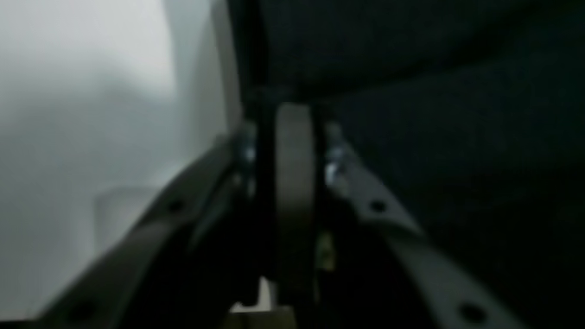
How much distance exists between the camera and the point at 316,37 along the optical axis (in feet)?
0.51

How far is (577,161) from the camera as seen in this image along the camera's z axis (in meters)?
0.16

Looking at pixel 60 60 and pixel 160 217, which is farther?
pixel 60 60

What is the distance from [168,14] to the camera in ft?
0.56

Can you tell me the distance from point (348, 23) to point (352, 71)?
17mm

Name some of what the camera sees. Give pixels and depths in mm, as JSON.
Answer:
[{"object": "shirt", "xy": [540, 41], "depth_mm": 165}]

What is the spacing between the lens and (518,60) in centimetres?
16.5

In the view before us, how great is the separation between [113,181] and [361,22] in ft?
0.38

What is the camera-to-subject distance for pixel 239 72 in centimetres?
16.8

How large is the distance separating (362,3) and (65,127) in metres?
0.13

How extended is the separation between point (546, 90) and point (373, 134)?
62mm

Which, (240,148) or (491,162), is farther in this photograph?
(491,162)

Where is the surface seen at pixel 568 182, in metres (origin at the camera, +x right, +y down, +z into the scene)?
(0.093, 0.006, 0.160)

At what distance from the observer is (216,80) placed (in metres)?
0.18

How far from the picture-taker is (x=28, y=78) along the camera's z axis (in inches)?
7.33

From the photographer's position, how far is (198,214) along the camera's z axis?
8.4cm

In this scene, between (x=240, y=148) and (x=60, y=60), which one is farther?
(x=60, y=60)

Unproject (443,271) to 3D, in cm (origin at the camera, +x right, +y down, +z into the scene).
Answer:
(2.2, 1.6, 7.0)
